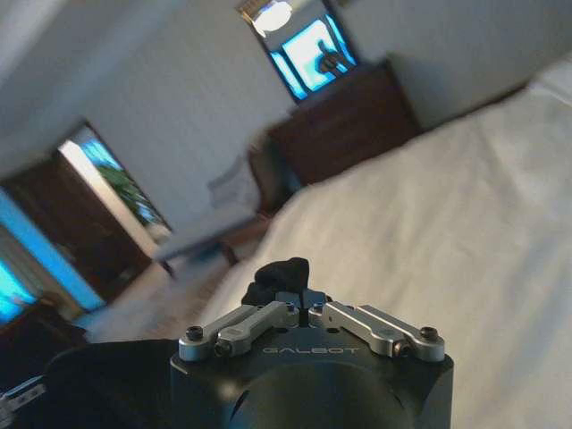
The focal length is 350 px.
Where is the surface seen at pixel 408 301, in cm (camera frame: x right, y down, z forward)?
(24.1, 16.0, 66.1)

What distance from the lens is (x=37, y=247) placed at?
4116 millimetres

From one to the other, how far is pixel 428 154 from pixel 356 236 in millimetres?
461

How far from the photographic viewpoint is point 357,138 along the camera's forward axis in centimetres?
289.5

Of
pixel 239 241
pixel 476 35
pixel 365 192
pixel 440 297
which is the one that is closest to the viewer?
pixel 440 297

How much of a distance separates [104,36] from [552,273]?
411.4 cm

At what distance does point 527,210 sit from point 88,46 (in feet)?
13.230

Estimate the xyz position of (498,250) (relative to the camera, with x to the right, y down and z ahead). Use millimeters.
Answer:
(398, 62, 637)

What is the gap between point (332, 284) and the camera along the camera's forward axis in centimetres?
84.7

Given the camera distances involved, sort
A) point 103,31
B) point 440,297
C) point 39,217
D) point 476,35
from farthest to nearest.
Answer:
point 39,217 > point 103,31 > point 476,35 > point 440,297

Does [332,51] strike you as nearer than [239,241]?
No

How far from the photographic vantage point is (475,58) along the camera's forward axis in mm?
2817

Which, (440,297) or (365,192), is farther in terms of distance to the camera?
(365,192)

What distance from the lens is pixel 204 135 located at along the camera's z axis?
381.5cm

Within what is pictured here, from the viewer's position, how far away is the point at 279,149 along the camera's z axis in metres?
3.148

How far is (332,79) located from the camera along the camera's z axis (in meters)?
3.161

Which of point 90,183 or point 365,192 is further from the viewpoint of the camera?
point 90,183

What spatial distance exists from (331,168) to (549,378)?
2.741 m

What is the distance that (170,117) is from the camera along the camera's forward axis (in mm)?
3825

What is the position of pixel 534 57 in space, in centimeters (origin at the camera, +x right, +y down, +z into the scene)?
(198.0, -124.8, 270.8)

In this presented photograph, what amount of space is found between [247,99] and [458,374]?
3372 millimetres

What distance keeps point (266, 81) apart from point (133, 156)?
6.372ft

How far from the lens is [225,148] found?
150.59 inches
